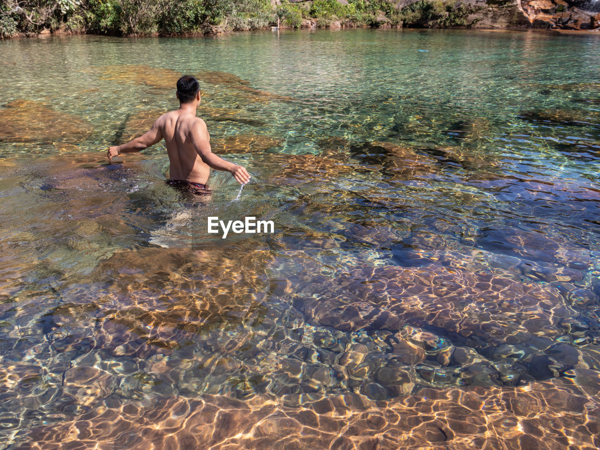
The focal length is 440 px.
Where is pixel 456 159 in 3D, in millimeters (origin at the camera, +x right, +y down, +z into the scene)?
(2479, -1044, 7026)

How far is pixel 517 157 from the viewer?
7.16 metres

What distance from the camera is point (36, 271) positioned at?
3.80 m

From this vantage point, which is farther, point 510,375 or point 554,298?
point 554,298

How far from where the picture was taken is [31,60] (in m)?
16.5

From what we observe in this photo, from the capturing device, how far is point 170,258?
4.09 m

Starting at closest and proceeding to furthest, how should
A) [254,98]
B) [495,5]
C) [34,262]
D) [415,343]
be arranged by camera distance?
[415,343], [34,262], [254,98], [495,5]

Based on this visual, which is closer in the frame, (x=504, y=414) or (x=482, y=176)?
(x=504, y=414)

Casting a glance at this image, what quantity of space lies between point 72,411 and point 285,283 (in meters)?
1.83

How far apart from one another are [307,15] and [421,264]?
134 ft

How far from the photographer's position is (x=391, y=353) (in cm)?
307

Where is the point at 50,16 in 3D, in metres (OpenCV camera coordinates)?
(-14.48, -12.12, 25.36)

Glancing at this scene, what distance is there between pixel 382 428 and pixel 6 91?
1286 cm

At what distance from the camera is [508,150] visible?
24.6 feet

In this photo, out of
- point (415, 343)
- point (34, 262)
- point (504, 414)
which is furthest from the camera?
point (34, 262)

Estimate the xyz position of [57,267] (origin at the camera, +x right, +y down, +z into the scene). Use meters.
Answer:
(-2.15, 0.38, 3.88)

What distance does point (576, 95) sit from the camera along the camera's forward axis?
11817 mm

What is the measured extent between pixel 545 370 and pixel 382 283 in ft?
4.44

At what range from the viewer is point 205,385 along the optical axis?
275 cm

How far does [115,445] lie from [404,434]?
1578 mm

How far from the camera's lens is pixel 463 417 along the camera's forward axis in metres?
2.59

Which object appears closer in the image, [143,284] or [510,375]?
[510,375]

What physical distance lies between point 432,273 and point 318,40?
88.1 feet
